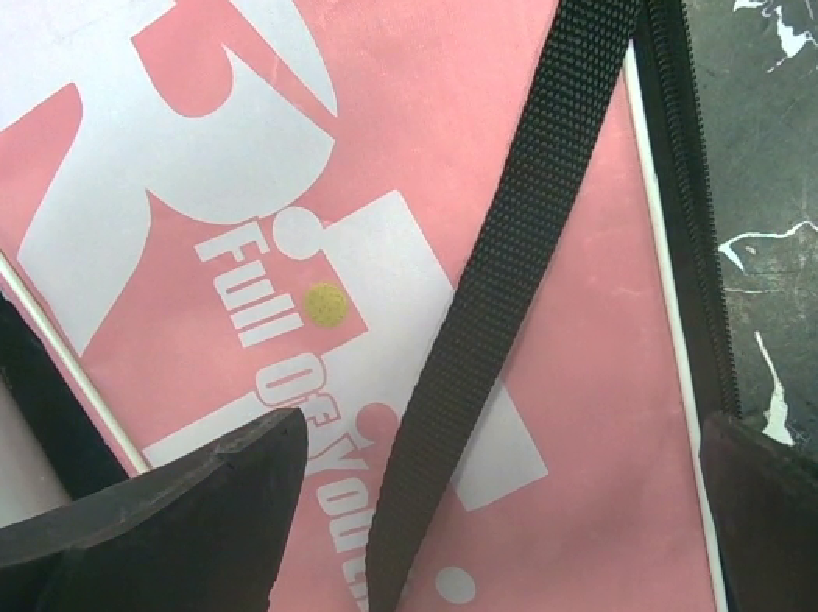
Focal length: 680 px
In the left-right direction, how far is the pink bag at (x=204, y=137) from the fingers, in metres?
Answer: Left: 0.072 metres
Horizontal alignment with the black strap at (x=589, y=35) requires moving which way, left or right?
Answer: Right
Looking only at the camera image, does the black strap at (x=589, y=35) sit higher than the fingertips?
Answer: Yes
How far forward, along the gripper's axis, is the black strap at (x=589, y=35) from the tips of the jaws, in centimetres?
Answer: 6.8 centimetres
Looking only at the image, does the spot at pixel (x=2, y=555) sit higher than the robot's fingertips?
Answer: No
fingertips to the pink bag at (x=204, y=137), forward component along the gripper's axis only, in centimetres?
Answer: 6.1 centimetres
